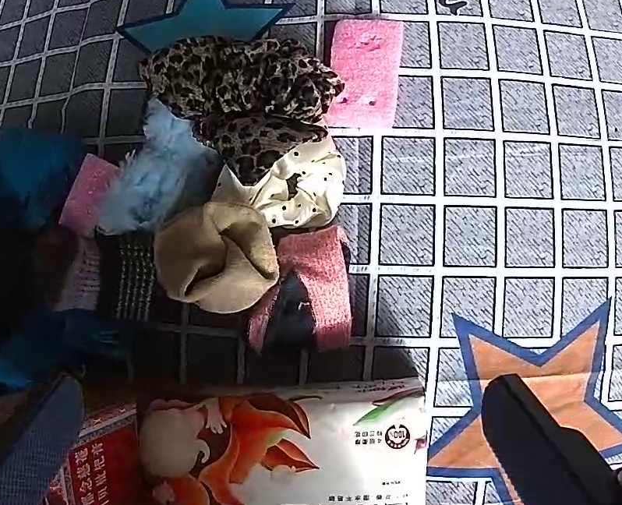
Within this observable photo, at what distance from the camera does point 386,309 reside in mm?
286

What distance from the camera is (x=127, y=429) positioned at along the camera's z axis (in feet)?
0.740

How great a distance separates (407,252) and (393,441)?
116 millimetres

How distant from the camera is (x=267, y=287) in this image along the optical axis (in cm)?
24.4

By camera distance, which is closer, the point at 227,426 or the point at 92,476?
the point at 92,476

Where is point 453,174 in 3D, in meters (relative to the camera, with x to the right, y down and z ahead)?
(0.089, -0.048, 0.287)

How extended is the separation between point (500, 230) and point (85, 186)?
25.0cm

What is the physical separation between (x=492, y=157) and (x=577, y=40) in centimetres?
11.9

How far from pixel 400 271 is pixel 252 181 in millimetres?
111

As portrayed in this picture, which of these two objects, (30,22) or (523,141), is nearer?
(523,141)

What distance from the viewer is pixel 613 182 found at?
0.888ft

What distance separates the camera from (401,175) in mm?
291

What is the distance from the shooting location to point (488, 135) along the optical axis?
0.286 metres

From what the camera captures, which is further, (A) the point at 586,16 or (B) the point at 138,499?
(A) the point at 586,16

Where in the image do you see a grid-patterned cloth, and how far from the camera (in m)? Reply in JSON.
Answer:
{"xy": [546, 140], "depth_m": 0.280}

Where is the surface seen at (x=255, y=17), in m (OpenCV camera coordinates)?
(-0.038, -0.169, 0.315)

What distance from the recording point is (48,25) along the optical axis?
339 mm

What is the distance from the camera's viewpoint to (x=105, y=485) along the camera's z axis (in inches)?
7.73
